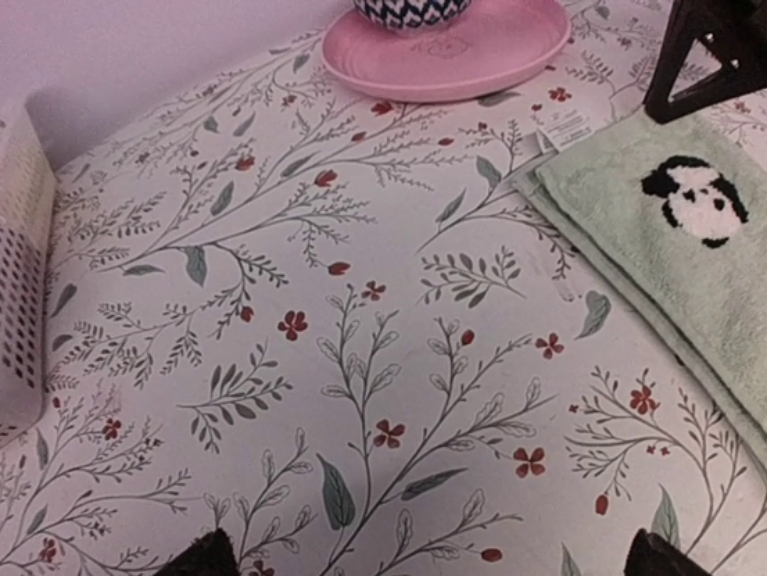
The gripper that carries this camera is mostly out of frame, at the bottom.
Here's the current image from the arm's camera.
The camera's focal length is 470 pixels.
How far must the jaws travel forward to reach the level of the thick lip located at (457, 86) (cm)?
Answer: Roughly 24.7 cm ahead of the tips.
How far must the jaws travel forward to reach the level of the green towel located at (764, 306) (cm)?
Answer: Roughly 11.2 cm ahead of the tips.
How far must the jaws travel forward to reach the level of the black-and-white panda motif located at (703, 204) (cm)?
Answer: Roughly 16.0 cm ahead of the tips.
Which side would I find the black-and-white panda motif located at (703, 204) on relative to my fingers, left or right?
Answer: It's right for the black-and-white panda motif located at (703, 204).
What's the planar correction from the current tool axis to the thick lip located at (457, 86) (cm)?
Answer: The alignment correction needed for the thick lip located at (457, 86) in the gripper frame is 1.6 cm to the right and 10.6 cm up.
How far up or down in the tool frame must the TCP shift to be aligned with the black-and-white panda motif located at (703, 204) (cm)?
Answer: In gripper coordinates, the vertical correction needed to align with the black-and-white panda motif located at (703, 204) is 5.2 cm up.
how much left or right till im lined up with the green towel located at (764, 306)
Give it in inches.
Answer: 6.3 in to the right.
